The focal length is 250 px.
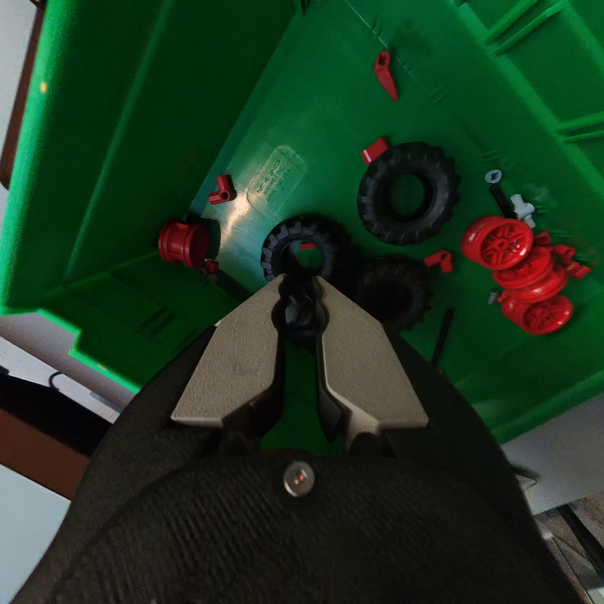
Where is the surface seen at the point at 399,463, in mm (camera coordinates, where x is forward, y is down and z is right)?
(52, 33, 20)

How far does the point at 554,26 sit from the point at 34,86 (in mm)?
157

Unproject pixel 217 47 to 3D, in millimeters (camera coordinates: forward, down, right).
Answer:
(108, -109, -36)

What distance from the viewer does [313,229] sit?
0.509 ft

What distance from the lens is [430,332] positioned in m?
0.21

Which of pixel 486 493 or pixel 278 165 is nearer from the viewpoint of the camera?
pixel 486 493

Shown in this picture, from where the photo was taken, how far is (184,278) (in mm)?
188

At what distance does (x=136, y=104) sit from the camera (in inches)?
3.82

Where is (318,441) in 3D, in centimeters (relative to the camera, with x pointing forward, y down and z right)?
(17.0, 9.3, 1.1)

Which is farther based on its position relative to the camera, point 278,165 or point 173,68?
point 278,165

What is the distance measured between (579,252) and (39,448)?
44.7 cm

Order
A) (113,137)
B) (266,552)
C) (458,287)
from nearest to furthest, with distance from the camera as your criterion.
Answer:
(266,552) < (113,137) < (458,287)

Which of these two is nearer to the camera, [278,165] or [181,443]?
[181,443]

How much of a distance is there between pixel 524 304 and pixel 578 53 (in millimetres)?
135

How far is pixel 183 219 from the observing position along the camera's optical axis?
0.606ft

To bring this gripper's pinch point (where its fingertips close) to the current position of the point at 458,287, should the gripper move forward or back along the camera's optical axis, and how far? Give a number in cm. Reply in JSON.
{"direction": "forward", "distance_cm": 3.5}

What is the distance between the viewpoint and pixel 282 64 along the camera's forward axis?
14.3 centimetres

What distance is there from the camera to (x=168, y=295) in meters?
0.17

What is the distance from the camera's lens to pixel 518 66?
0.317ft

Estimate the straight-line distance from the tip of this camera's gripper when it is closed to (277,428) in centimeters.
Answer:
9.3

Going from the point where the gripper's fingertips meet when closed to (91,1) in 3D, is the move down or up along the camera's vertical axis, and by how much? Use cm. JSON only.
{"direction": "up", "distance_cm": 6.5}

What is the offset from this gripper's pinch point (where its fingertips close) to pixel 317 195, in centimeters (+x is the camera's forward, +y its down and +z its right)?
(1.8, -5.7, 1.1)

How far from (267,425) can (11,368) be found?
36.1 cm

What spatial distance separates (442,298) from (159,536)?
20.3 centimetres

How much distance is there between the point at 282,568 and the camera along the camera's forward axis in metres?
0.04

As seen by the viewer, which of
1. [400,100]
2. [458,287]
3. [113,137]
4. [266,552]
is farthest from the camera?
[458,287]

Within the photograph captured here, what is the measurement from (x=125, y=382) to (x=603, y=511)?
2.40m
